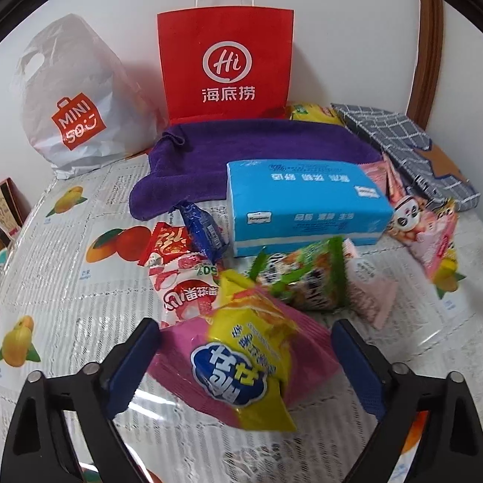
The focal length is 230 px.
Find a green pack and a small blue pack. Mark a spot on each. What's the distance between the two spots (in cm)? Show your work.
Green pack: pixel (305, 279), depth ≈ 14.1 cm
Small blue pack: pixel (201, 230), depth ≈ 17.5 cm
Offset across the image ≈ 8.0 cm
Depth offset = 17.5 − 14.1 = 3.4 cm
Total distance = √(offset across the image² + depth offset²) = √(8.0² + 3.4²) = 8.7 cm
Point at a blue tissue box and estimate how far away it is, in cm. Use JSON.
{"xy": [305, 201], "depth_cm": 17.8}
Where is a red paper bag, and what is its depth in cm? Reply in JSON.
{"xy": [227, 63], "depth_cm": 28.5}
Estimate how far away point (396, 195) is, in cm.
24.4
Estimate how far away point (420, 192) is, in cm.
26.8
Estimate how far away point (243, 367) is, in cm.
9.1
